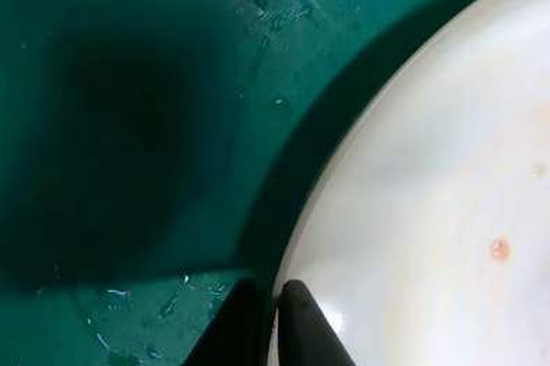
lateral correction for the plate at (521, 153): right
Fingers up or down in cam image for the plate at (521, 153): up
